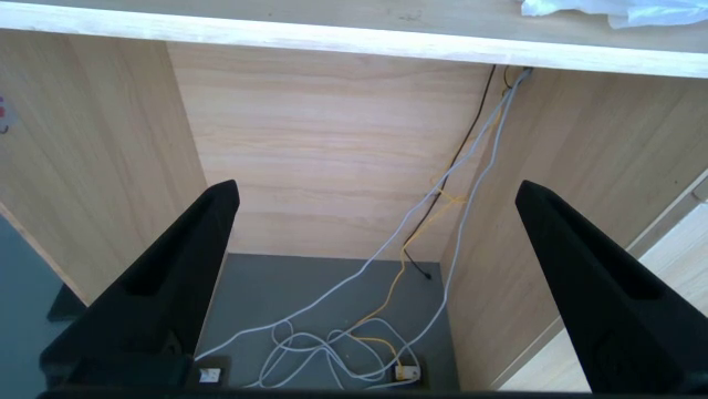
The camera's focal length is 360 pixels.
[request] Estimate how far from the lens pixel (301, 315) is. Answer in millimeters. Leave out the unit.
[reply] 1197
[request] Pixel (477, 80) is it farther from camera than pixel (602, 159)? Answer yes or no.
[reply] yes
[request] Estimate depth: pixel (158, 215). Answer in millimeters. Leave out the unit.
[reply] 818
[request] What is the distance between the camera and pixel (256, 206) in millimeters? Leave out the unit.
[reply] 1152
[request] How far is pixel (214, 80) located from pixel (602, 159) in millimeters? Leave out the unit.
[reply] 789
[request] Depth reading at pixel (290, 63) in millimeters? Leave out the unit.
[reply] 825
